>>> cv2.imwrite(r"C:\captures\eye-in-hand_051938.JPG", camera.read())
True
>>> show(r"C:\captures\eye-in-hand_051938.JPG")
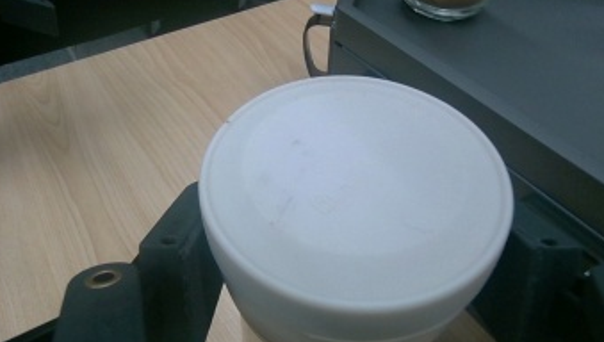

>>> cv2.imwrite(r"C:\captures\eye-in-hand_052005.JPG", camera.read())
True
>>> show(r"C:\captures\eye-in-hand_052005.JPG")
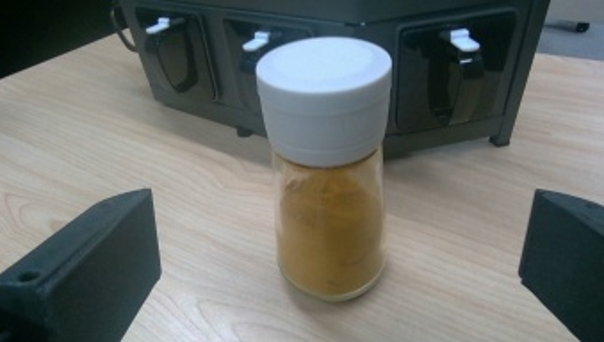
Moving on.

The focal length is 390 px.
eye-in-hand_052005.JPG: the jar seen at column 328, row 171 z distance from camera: 176 millimetres
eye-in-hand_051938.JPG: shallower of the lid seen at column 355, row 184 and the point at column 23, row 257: The lid seen at column 355, row 184
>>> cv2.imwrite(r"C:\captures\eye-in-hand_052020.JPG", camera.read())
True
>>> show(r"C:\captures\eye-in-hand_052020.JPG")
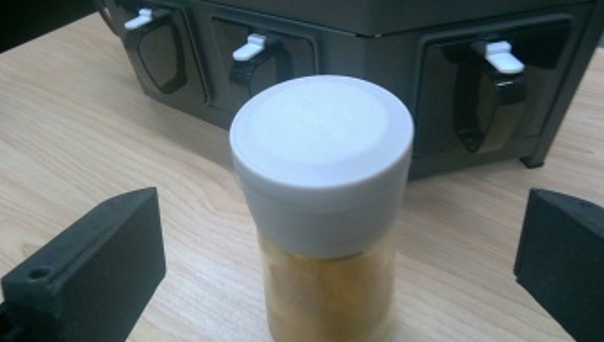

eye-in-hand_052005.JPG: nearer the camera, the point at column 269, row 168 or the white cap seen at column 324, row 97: The white cap seen at column 324, row 97
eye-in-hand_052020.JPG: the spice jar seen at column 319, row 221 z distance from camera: 118 millimetres
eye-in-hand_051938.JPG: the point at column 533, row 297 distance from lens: 71 millimetres
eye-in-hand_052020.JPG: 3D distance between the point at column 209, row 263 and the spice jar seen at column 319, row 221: 163 millimetres
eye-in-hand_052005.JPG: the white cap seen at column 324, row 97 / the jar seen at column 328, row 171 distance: 39 millimetres
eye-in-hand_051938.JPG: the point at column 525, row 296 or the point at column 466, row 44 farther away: The point at column 466, row 44
